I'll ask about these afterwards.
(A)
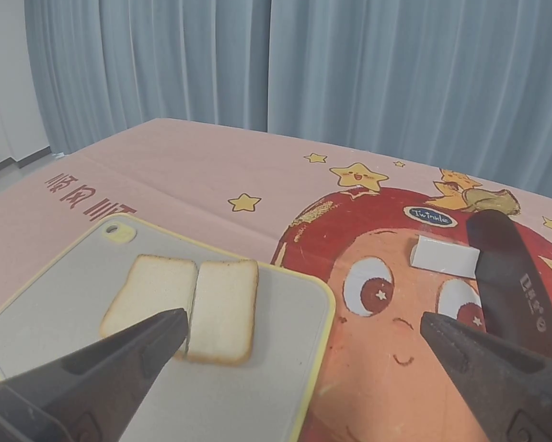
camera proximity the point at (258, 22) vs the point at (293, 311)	point at (293, 311)
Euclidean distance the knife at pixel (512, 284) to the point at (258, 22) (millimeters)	1008
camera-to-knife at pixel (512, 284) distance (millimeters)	124
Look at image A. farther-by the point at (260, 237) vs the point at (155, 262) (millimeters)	46
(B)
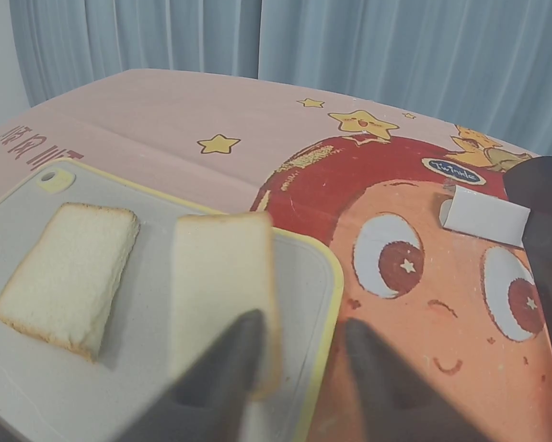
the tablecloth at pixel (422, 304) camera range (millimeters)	105
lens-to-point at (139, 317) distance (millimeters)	97
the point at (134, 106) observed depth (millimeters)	279
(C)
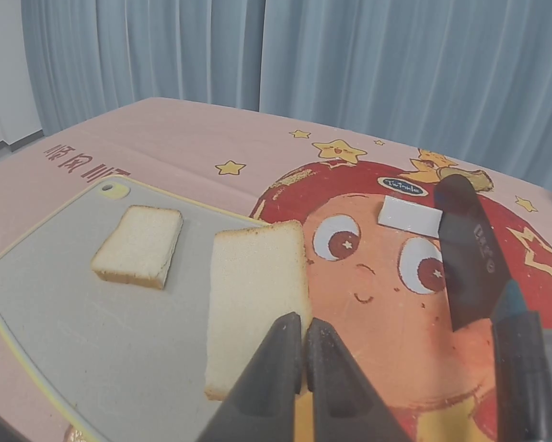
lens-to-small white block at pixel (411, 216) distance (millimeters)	214
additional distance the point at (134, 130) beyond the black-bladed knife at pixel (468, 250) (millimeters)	250
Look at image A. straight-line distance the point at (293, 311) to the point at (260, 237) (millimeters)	86
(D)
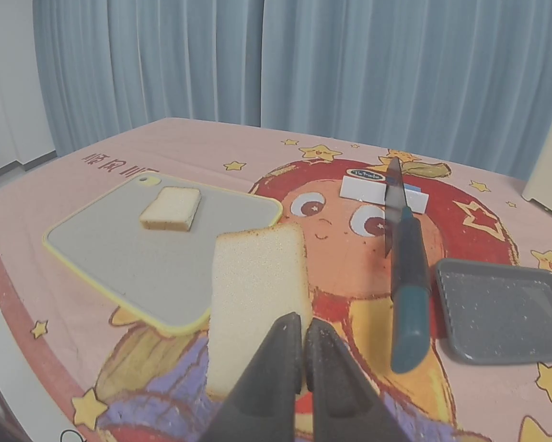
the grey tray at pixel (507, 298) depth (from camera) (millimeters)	167
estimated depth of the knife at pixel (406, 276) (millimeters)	139
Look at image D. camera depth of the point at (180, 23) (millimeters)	1014
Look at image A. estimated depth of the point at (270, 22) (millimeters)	737
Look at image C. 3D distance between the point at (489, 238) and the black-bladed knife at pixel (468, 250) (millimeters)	24
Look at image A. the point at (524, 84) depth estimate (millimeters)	473
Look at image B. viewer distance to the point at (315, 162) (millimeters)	190
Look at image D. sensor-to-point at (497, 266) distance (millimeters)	188
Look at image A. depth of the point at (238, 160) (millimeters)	371
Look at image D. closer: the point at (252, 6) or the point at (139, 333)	point at (139, 333)
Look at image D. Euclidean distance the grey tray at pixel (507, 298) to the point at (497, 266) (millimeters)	35
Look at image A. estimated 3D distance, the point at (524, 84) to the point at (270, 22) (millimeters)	908
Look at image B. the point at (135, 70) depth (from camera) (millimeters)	449
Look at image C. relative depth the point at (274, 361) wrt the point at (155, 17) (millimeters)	-857
